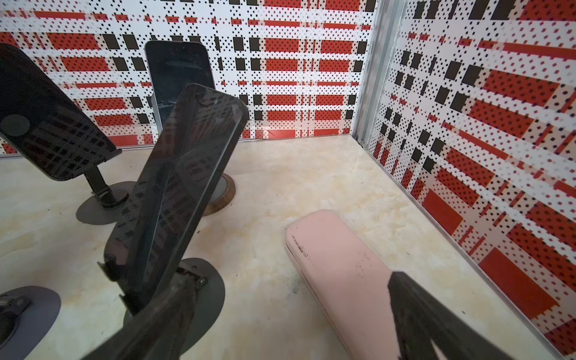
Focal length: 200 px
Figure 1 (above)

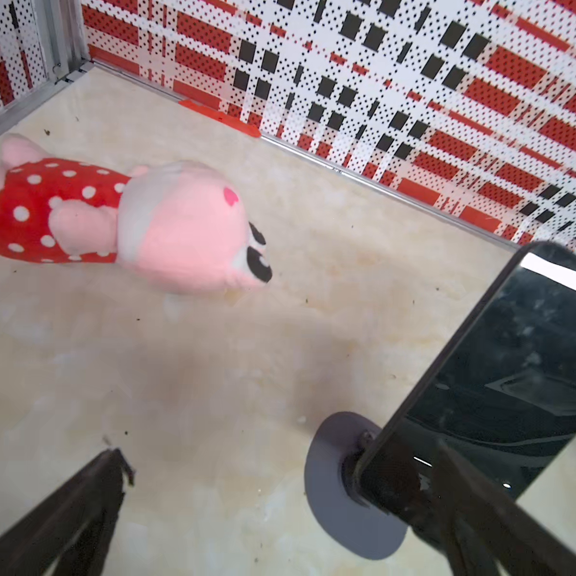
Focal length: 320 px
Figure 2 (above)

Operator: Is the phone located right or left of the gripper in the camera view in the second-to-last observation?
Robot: left
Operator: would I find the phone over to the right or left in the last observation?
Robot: right
